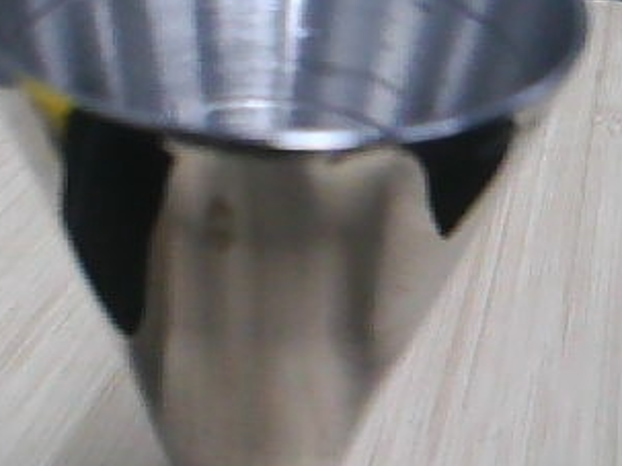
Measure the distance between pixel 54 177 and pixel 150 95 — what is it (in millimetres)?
24

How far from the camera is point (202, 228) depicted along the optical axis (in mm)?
68

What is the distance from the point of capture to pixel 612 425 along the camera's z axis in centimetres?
19.8

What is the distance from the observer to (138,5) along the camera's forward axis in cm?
9.3

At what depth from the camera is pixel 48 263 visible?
225 mm

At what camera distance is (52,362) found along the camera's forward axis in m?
0.203

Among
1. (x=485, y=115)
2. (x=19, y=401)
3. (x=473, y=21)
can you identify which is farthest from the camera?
(x=19, y=401)

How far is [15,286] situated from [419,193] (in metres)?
0.167

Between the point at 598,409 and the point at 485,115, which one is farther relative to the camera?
the point at 598,409

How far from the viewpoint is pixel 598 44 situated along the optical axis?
1.062ft

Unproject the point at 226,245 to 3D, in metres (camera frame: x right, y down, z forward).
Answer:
(-0.006, 0.001, 0.069)

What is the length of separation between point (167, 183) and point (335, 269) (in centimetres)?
1.4

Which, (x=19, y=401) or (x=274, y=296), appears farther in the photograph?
(x=19, y=401)

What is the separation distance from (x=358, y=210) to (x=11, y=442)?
13.9 centimetres

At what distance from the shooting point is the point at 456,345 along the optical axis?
0.212 meters

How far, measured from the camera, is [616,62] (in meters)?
0.314

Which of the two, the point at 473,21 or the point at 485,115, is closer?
the point at 485,115

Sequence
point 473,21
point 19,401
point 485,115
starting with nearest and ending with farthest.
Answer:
1. point 485,115
2. point 473,21
3. point 19,401

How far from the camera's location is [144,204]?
0.068m

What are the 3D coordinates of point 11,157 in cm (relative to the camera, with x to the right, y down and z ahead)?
(-7.5, -1.9, 25.4)

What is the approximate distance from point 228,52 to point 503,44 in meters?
0.028

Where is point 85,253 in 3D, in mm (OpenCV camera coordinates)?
(-17, 1, 79)
